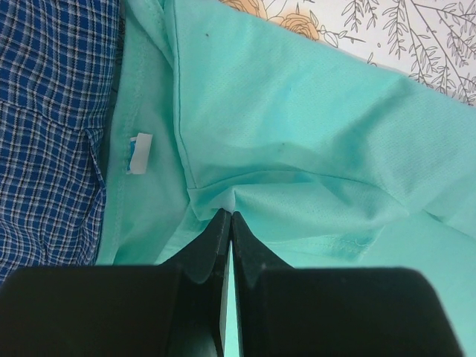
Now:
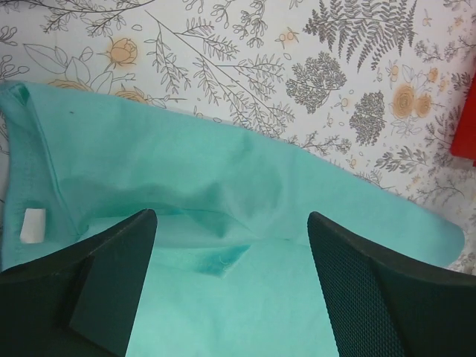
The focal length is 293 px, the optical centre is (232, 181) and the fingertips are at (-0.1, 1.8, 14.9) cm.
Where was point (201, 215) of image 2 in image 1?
[338, 184]
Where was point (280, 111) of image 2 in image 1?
[473, 85]
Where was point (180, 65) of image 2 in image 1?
out of view
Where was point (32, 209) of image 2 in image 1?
[142, 134]
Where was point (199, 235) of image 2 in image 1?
[336, 210]
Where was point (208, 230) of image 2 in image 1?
[347, 208]
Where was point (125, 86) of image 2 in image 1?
[300, 8]
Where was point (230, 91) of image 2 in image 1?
[421, 43]
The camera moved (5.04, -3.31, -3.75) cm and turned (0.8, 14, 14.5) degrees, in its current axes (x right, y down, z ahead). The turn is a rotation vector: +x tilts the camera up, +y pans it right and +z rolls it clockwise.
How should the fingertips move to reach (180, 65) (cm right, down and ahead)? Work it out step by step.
Match in image 1: out of view, so can't triangulate
Estimated depth ≈ 22.7 cm
Right of the camera = (x - centre x) · depth / focal length = (180 - 232) · 22.7 / 293 = -4.0 cm
Down from the camera = (y - centre y) · depth / focal length = (65 - 181) · 22.7 / 293 = -9.0 cm
From the fingertips = (right, down, depth) - fingertips = (-4.0, -9.0, 22.7) - (-0.1, 1.8, 14.9) = (-3.9, -10.8, 7.8) cm
Would closing now pinch that exact spot? no
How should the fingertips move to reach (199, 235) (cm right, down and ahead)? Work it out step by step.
Match in image 1: (336, 210)
Lens distortion: small
Without the rotation = (336, 210) rotated by (-0.8, -14, -14.5) degrees = (265, 196)
Parallax in x = 265 - 199 = 66 px
Pixels from centre = 265 - 232 = 33 px
Depth = (focal length · move right - pixels from centre · move ahead) / parallax = (293 · 5.04 - 33 · (-3.75)) / 66 = (1476.72 - (-123.75)) / 66 = 1600.47 / 66 = 24.2 cm
Right of the camera = (x - centre x) · depth / focal length = (199 - 232) · 24.2 / 293 = -2.7 cm
Down from the camera = (y - centre y) · depth / focal length = (235 - 181) · 24.2 / 293 = 4.5 cm
From the fingertips = (right, down, depth) - fingertips = (-2.7, 4.5, 24.2) - (-0.1, 1.8, 14.9) = (-2.6, 2.7, 9.3) cm
Would closing now pinch that exact spot? no
